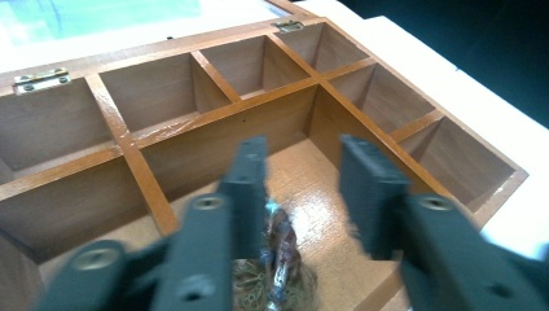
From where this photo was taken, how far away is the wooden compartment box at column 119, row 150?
about 13.3 centimeters
